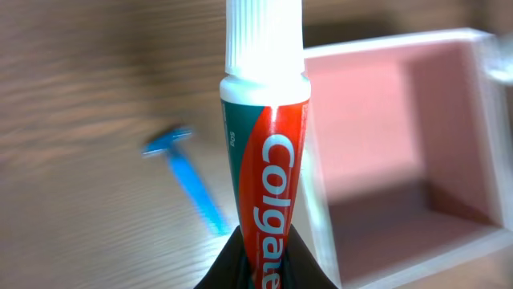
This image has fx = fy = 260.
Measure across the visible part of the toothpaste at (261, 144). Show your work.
Real size ≈ 1.7 cm
Edges: (227, 144), (302, 144)
Size in pixels = 302 − 227 = 75 px
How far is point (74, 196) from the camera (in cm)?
23.3
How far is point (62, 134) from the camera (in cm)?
23.1
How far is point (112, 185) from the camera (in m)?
0.240
